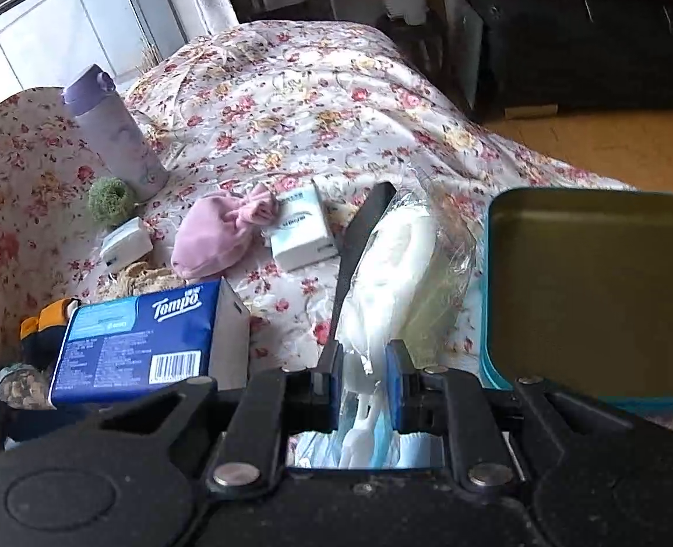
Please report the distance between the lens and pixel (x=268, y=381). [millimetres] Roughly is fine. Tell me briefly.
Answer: About 90mm from the camera.
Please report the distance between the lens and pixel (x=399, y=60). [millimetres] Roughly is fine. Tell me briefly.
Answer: About 598mm from the camera.
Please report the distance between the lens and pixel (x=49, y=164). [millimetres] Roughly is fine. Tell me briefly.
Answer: About 470mm from the camera.
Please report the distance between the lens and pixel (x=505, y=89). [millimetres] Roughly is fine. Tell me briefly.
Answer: About 962mm from the camera.
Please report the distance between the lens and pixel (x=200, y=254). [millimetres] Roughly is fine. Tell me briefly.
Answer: About 363mm from the camera.
